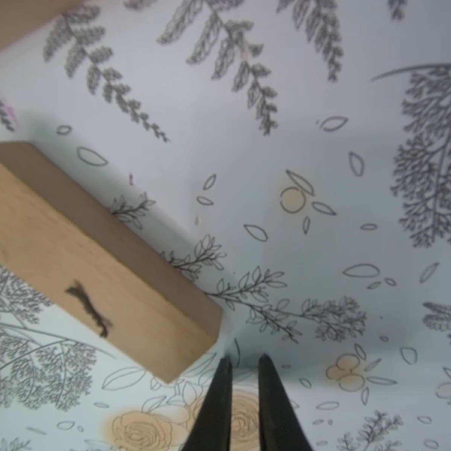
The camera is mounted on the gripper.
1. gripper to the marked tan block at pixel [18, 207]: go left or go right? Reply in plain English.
In the photo, the marked tan block at pixel [18, 207] is found to the left of the gripper.
